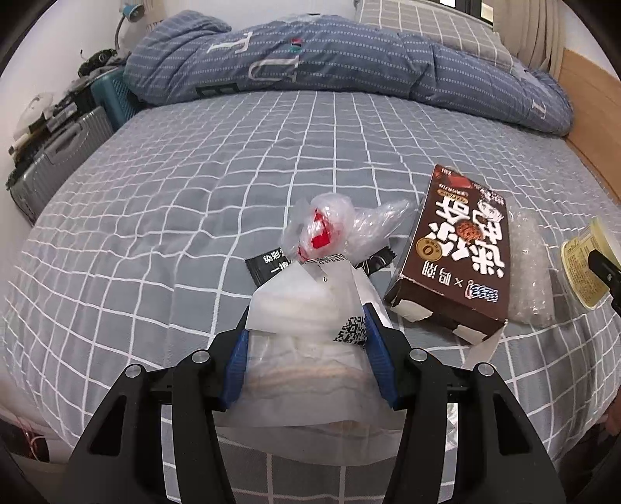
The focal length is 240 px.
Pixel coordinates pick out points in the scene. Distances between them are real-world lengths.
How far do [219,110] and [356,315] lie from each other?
63.4cm

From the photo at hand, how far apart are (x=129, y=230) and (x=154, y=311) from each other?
0.457ft

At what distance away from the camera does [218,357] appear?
7.7 centimetres

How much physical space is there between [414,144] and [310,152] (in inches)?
7.44

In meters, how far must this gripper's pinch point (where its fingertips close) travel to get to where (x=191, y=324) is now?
0.096

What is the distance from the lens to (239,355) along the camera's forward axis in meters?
0.081

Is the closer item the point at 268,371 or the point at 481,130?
the point at 268,371

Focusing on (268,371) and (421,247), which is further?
(421,247)

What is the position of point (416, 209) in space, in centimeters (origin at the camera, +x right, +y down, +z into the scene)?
(11.8, -5.0, 24.0)

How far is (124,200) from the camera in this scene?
280 millimetres

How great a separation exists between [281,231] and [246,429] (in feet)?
0.564

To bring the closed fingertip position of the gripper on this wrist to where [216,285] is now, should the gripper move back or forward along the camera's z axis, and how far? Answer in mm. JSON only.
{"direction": "forward", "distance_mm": 53}

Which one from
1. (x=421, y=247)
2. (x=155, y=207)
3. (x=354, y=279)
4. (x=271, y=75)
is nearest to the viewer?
(x=354, y=279)

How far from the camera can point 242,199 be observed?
25.6 cm

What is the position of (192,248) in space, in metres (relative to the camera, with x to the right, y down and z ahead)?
(-0.112, -0.006, 0.213)

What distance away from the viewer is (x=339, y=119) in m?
0.423

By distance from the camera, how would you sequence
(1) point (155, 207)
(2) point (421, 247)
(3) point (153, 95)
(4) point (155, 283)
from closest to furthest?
(2) point (421, 247), (4) point (155, 283), (1) point (155, 207), (3) point (153, 95)

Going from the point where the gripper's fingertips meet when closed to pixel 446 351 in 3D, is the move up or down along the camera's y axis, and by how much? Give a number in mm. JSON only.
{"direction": "down", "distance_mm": 39}

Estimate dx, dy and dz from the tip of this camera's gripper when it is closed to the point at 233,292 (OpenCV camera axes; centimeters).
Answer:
(-5.9, -0.5, 5.0)

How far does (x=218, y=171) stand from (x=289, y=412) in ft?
1.014

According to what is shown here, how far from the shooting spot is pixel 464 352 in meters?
0.146

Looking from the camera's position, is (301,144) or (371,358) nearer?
(371,358)

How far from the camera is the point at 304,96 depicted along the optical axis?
543 millimetres

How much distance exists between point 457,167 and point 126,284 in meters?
0.463

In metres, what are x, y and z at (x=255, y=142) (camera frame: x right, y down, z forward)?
(-0.088, -0.187, 0.359)

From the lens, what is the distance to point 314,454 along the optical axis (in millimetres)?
72

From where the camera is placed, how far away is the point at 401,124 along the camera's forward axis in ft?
1.381
